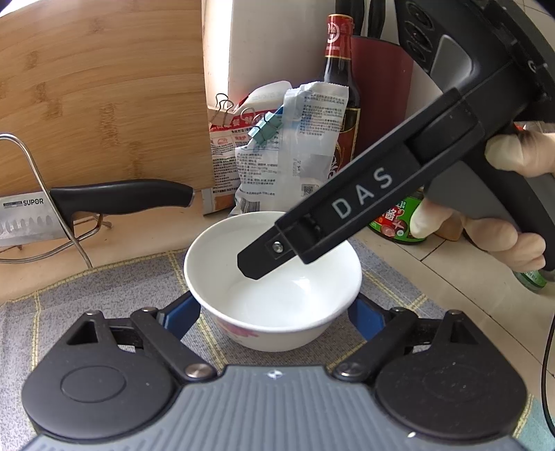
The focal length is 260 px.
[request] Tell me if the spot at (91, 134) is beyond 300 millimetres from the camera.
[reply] Nope
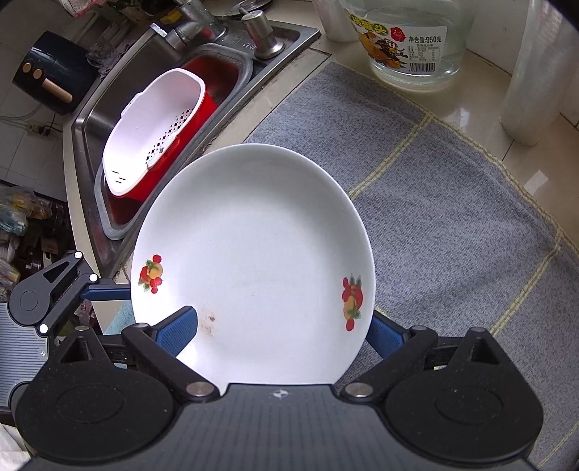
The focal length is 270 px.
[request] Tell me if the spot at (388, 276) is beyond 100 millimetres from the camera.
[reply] Yep
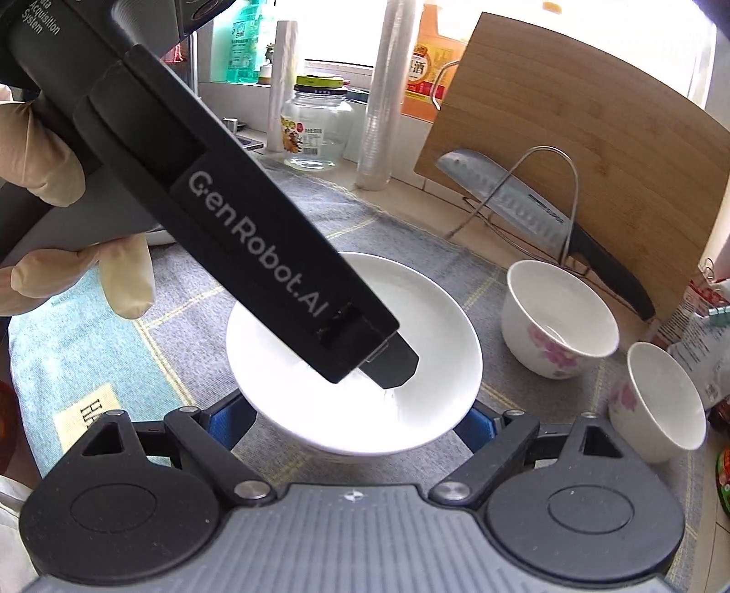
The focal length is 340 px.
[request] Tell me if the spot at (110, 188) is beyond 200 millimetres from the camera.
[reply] Nope
